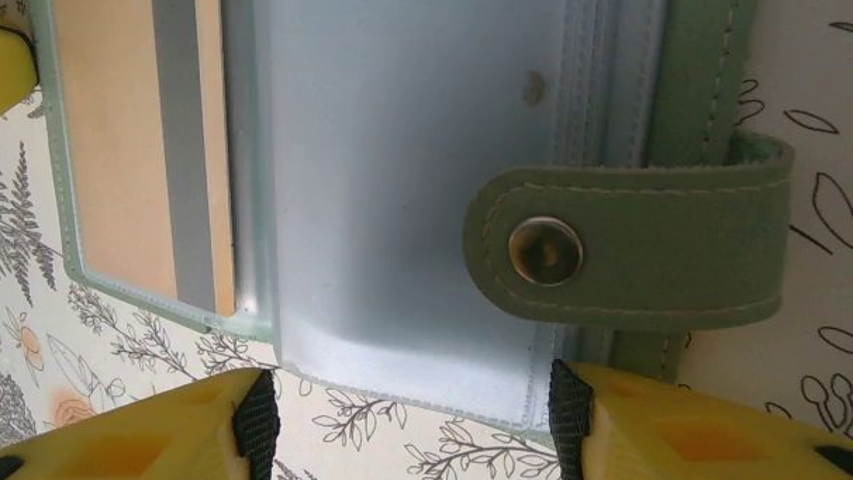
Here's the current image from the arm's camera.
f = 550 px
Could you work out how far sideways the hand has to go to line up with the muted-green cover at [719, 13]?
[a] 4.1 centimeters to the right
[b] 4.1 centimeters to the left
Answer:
a
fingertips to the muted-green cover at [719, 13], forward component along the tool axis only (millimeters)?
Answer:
6 millimeters
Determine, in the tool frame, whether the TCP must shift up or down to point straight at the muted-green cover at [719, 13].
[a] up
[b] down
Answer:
a
